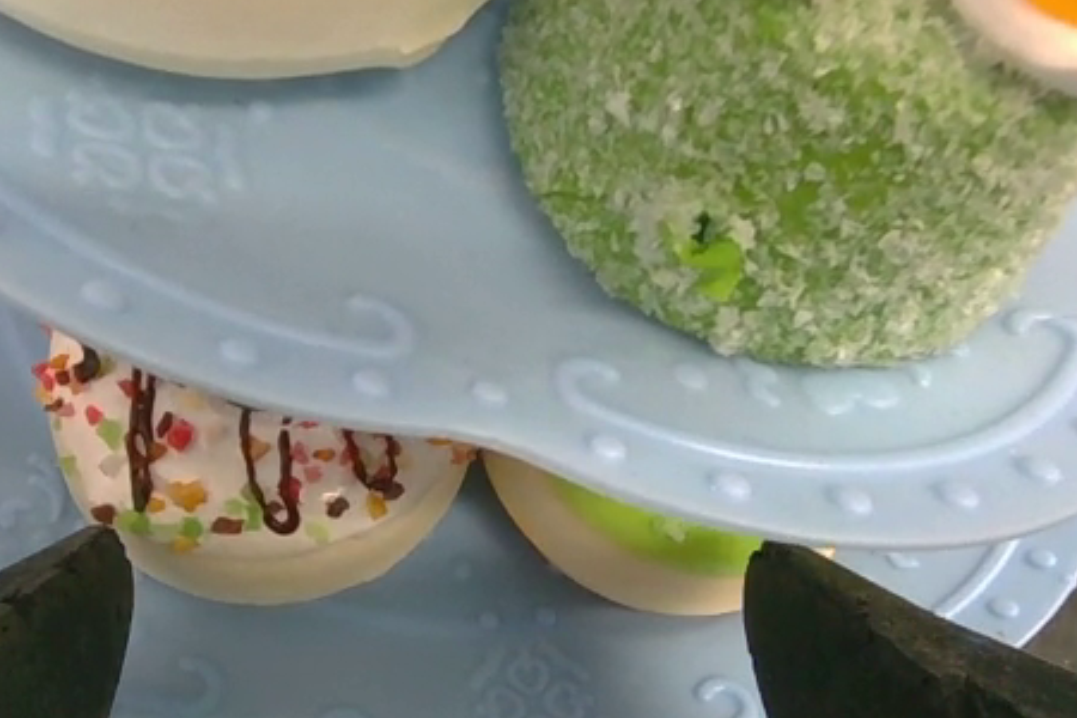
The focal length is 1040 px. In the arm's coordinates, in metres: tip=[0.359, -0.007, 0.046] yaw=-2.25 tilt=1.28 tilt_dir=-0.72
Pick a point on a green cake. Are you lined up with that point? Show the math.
Green cake: at (805, 171)
Going straight down, the gripper lands at: (436, 553)
Offset right in the picture ≈ 0.016 m
Offset up in the picture ≈ 0.007 m
Picture right, in the arm's axes = (cos(yaw), sin(yaw)) = (cos(-2.25), sin(-2.25)) = (-0.628, -0.778)
Picture up, in the arm's axes = (-sin(yaw), cos(yaw)) = (0.778, -0.628)
Move = offset right × picture right + offset up × picture up = 0.016 × (-0.628, -0.778) + 0.007 × (0.778, -0.628) = (-0.005, -0.017) m
Goal = tip + move = (0.359, -0.007) + (-0.005, -0.017) = (0.354, -0.024) m
Distance to move = √((-0.005)² + (-0.017)²) = 0.018 m
Lined up (within 0.02 m)? 0.018 < 0.02, so yes
